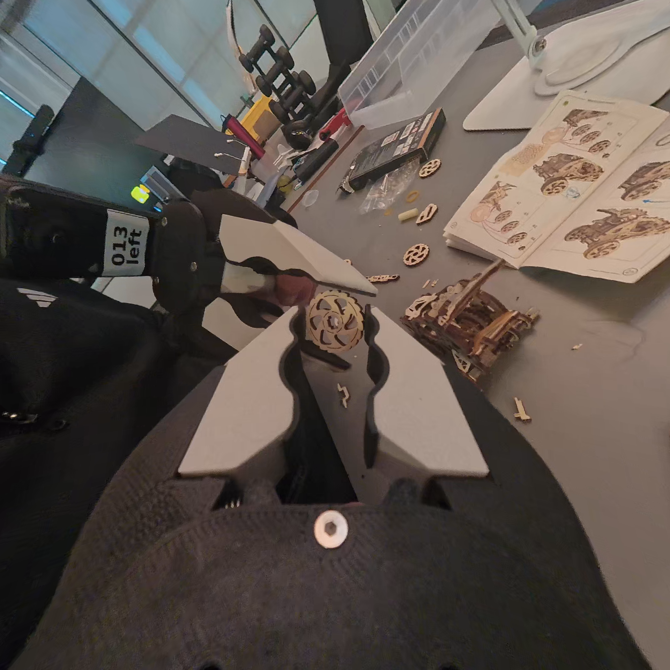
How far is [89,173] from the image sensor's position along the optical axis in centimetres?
284.4

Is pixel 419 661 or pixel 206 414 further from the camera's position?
pixel 206 414

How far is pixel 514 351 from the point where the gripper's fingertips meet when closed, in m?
0.154

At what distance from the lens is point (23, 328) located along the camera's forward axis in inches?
7.78

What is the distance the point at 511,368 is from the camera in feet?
0.694

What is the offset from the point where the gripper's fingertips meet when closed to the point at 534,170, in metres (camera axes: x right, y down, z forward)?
(0.183, -0.137, 0.106)

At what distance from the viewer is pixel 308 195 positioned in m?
0.649

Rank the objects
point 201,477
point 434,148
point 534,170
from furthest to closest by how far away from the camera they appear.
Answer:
point 434,148, point 534,170, point 201,477

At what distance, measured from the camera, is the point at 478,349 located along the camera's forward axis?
0.192m

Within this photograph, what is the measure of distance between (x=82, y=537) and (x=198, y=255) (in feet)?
0.508

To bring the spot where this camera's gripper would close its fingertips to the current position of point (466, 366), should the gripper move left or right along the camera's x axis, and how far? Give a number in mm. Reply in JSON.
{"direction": "right", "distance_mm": 100}

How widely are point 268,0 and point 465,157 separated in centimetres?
546.4

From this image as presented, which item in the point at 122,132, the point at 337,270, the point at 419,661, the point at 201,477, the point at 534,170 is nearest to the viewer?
the point at 419,661

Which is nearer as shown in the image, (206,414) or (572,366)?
(206,414)

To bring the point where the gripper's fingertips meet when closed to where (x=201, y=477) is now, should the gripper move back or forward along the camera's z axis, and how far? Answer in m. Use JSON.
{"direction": "back", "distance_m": 0.091}

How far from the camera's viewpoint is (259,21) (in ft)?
12.415

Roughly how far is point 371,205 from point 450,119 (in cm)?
18.4

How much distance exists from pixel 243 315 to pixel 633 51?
454 mm

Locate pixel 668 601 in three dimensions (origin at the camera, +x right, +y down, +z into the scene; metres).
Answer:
(0.147, 0.117, 0.124)

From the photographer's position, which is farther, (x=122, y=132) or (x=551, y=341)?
(x=122, y=132)

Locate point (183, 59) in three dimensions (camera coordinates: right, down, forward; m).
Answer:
(-2.006, -3.657, 3.727)

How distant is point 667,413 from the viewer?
0.151 m

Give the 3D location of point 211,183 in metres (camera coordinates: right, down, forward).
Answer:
(-1.043, -1.283, 2.384)

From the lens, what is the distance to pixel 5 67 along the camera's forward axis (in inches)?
119.18

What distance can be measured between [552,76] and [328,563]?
0.502 meters

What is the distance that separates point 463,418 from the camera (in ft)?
0.246

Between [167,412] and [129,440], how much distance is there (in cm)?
3.5
